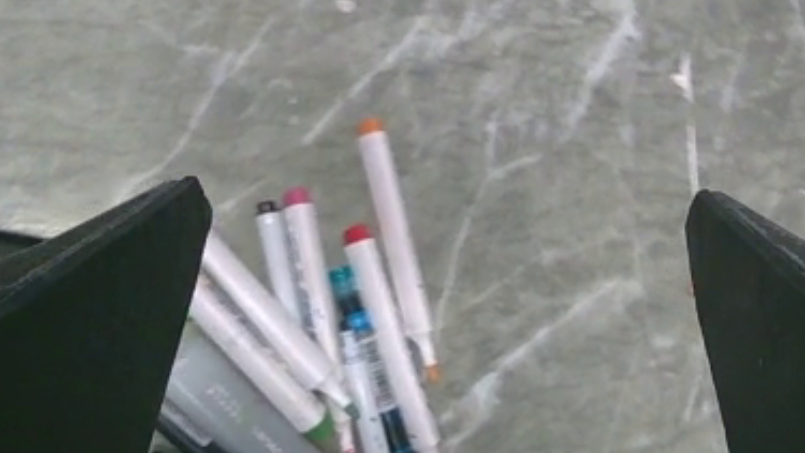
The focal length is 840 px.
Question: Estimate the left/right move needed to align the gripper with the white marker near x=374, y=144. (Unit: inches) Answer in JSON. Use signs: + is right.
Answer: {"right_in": -1.6}

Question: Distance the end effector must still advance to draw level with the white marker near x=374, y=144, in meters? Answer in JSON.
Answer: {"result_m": 0.133}

